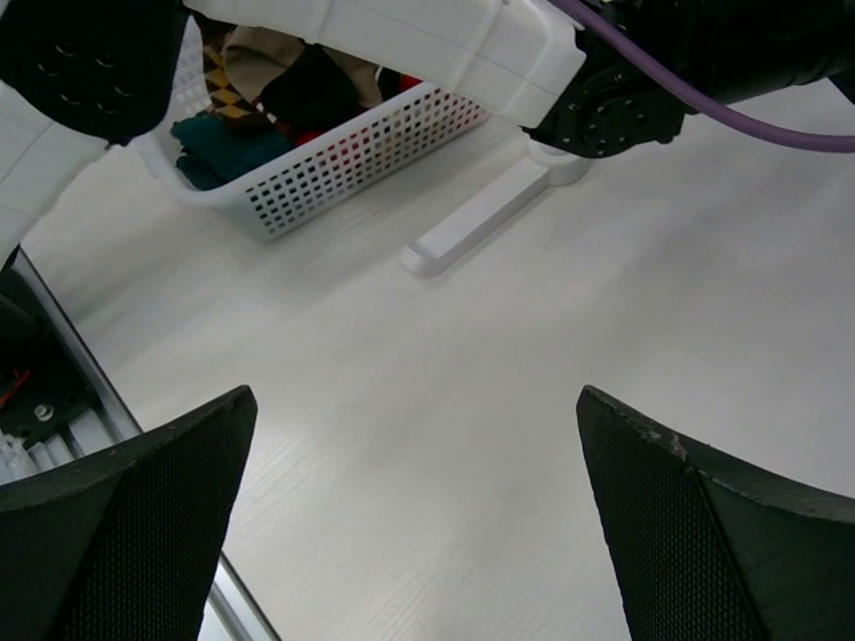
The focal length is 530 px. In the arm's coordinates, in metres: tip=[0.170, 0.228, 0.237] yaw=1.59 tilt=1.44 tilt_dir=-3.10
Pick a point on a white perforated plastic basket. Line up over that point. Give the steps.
White perforated plastic basket: pixel (286, 192)
Going straight down, the gripper lands at: (458, 542)
Gap right in the picture ≈ -0.131 m
Gap up in the picture ≈ 0.262 m
Picture right, in the arm's axes = (cos(yaw), sin(yaw)) = (cos(1.59), sin(1.59)) = (-0.019, 1.000)
Picture up, in the arm's axes = (-sin(yaw), cos(yaw)) = (-1.000, -0.019)
Move = gap right × picture right + gap up × picture up = -0.131 × (-0.019, 1.000) + 0.262 × (-1.000, -0.019) = (-0.260, -0.136) m
Goal = tip + move = (0.170, 0.228) + (-0.260, -0.136) = (-0.090, 0.092) m
Length of the move = √((-0.260)² + (-0.136)²) = 0.293 m
Lined up before moving (within 0.02 m)? 0.293 ≥ 0.02, so no
